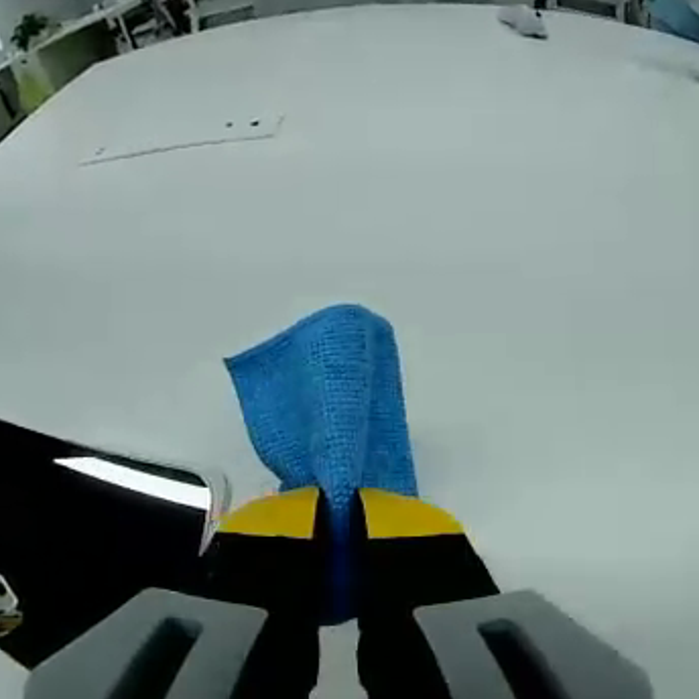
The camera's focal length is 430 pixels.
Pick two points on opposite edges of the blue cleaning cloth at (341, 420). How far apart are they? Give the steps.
Actual size ≈ 5.1 cm
Opposite edges: (255, 448), (402, 401)
Size in the image = √((402 − 255)² + (448 − 401)²) = 154 px
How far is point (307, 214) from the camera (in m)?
0.337
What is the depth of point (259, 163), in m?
0.400
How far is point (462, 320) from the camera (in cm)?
25.3
